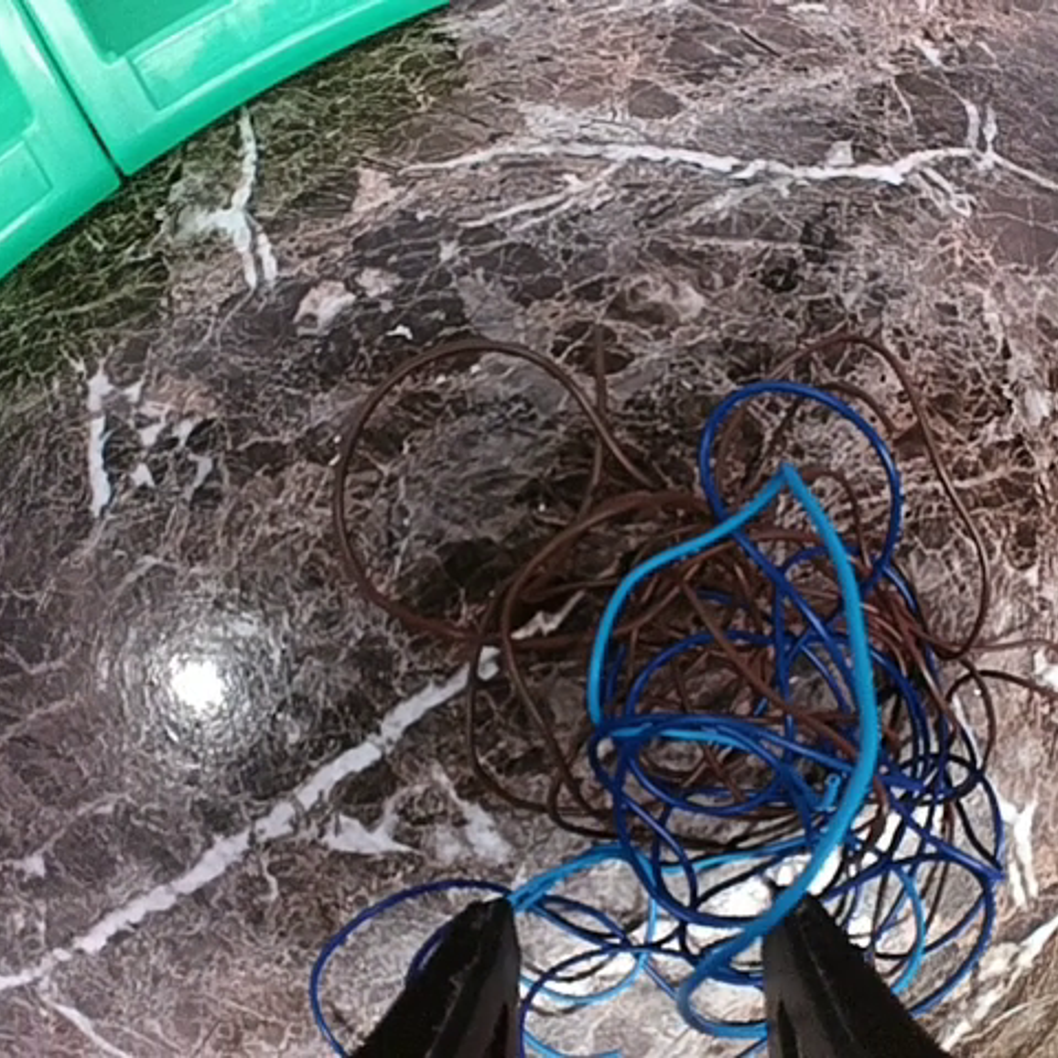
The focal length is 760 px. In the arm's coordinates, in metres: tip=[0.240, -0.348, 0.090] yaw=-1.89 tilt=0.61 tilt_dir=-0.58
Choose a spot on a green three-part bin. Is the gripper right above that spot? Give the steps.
Green three-part bin: at (62, 93)
Where the gripper would land: (582, 822)
Gap right in the picture ≈ -0.131 m
Gap up in the picture ≈ 0.162 m
Picture right, in the arm's axes = (cos(yaw), sin(yaw)) = (cos(-1.89), sin(-1.89)) = (-0.314, -0.949)
Picture up, in the arm's axes = (-sin(yaw), cos(yaw)) = (0.949, -0.314)
Move = gap right × picture right + gap up × picture up = -0.131 × (-0.314, -0.949) + 0.162 × (0.949, -0.314) = (0.195, 0.073) m
Goal = tip + move = (0.240, -0.348) + (0.195, 0.073) = (0.435, -0.275) m
Length of the move = √(0.195² + 0.073²) = 0.208 m
Lined up (within 0.02 m)? 0.208 ≥ 0.02, so no
